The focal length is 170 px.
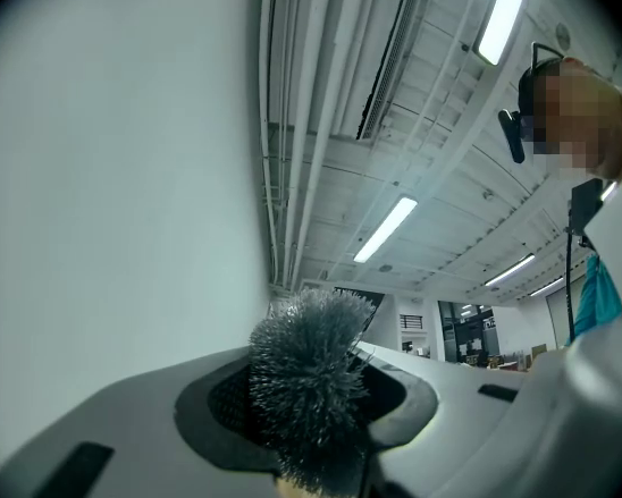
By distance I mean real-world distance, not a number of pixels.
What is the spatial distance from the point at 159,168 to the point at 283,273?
2643 mm

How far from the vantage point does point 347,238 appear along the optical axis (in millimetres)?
2441

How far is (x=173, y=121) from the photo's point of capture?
1.204 ft

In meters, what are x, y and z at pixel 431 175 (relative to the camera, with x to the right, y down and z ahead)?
(1.149, -0.714, 1.398)

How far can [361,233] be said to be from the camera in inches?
90.91

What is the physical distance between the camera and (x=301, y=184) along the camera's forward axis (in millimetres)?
1733

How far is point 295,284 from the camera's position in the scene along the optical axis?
342.2cm

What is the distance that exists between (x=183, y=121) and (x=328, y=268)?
2.975m

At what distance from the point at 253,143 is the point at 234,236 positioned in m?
0.714

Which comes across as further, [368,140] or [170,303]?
[368,140]

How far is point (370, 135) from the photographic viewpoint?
3.835 ft

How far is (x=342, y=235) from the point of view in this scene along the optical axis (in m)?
2.390

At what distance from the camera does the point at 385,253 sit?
8.662ft

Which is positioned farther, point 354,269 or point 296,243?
point 354,269

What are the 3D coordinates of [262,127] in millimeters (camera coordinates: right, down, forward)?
(-305, -802, 979)

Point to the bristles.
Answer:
[305, 390]

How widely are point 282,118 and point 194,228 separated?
972 mm

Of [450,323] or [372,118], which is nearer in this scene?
[372,118]
